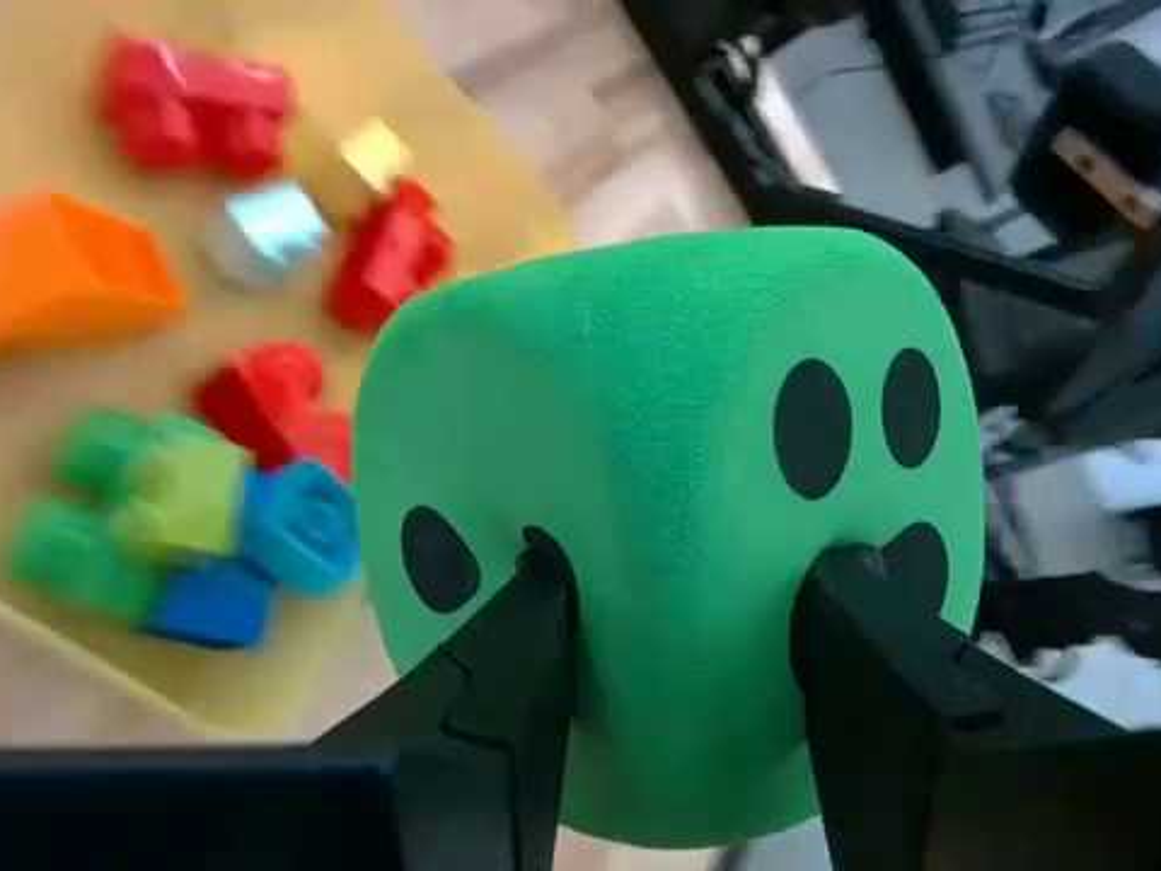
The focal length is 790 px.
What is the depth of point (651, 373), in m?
0.09
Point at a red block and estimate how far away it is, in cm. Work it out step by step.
Pixel: (395, 262)
Edge pixels: (336, 318), (430, 217)
Span in pixels = sqrt((430 - 336)**2 + (318 - 217)**2) = 138 px
True span ~ 6.0 cm
Depth = focal length * true span / span in pixels = 790 * 6.0 / 138 = 34.3 cm
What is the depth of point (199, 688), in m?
0.26
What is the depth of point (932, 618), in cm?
8.1
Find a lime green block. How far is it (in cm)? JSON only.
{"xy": [680, 397], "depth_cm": 8.5}
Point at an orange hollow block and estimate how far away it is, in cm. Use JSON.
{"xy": [47, 277], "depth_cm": 21.4}
